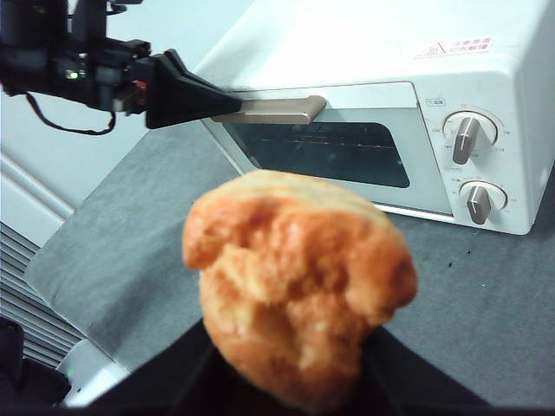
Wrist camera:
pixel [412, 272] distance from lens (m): 0.082
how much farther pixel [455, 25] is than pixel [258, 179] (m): 0.187
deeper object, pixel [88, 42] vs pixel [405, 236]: pixel [405, 236]
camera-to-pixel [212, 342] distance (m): 0.086
